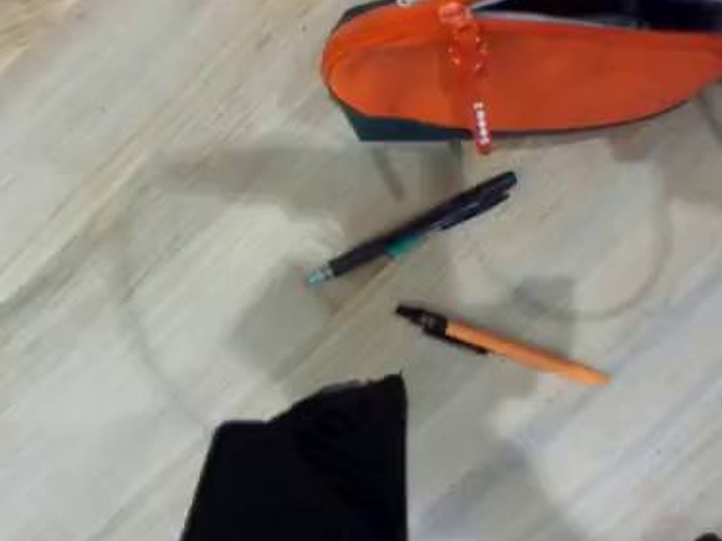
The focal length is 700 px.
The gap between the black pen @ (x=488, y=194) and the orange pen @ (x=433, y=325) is 0.03 m.
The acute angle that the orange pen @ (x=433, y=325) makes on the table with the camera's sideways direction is 19°.
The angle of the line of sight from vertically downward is 3°.
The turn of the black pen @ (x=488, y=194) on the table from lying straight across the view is 27°.
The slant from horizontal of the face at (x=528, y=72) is 59°.
